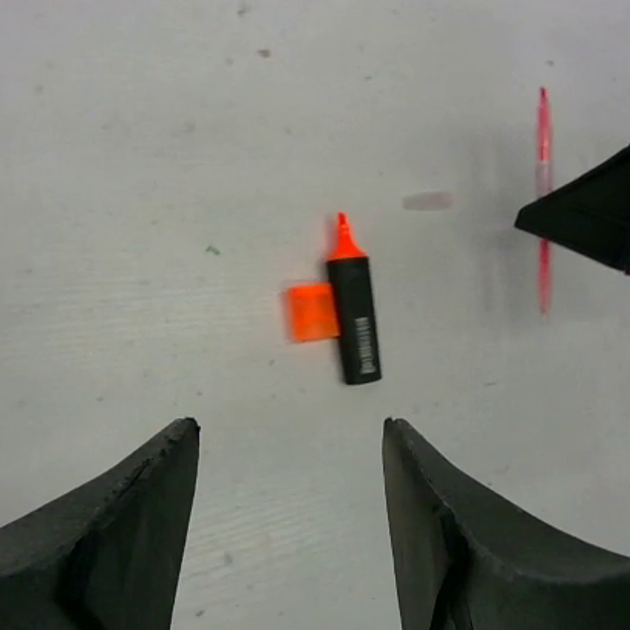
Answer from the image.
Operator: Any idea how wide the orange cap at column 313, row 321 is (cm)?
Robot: 2.6cm
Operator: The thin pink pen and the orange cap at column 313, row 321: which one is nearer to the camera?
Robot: the orange cap
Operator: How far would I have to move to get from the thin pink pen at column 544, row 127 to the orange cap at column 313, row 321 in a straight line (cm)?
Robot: 25.7cm
